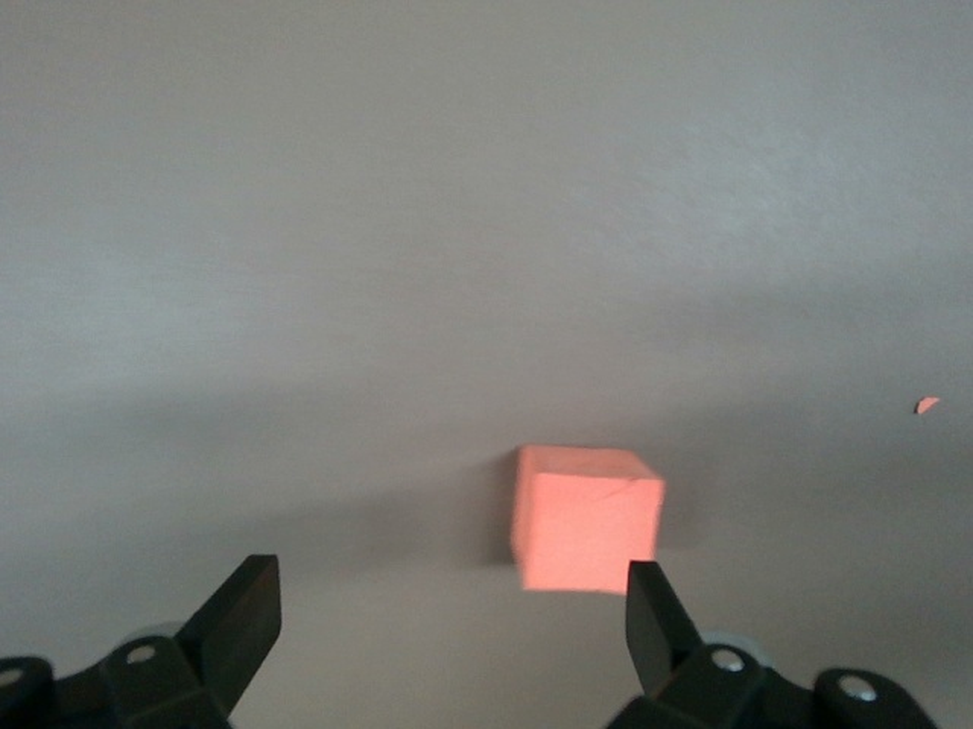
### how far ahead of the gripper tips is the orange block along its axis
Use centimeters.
~12.3 cm

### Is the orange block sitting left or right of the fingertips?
right

